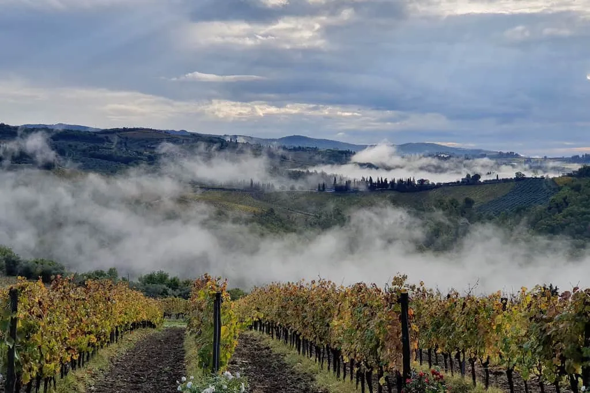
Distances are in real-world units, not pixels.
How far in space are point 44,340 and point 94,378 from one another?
6.71 m

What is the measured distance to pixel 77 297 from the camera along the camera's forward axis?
78.0ft

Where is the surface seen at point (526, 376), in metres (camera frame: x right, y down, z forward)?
(5.65, 4.39, 13.83)

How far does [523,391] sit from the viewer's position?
60.9ft

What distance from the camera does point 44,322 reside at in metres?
15.9

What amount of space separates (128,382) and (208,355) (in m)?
3.62

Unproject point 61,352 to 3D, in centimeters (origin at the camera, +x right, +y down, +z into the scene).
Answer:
(-748, 500, 1819)

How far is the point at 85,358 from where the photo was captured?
28406 millimetres

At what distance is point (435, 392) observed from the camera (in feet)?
37.6

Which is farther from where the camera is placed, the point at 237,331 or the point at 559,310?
the point at 237,331

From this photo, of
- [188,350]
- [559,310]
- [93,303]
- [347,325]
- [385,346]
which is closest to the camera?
[559,310]

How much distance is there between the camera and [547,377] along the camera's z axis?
1347 centimetres

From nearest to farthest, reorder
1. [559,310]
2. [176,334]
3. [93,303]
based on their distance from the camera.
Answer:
[559,310]
[93,303]
[176,334]

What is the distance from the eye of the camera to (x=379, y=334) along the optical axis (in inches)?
614

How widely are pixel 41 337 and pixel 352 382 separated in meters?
10.3

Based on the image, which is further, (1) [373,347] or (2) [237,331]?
(2) [237,331]

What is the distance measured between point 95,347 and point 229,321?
35.0 ft

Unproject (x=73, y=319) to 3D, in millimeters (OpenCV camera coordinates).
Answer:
(-8743, 4843, 22406)

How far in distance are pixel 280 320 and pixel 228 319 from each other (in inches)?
462

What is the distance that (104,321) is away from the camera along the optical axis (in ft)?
93.3

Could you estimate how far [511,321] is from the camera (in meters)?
18.5

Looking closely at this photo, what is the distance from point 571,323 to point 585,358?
1.06m

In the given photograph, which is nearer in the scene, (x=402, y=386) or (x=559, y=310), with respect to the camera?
(x=559, y=310)
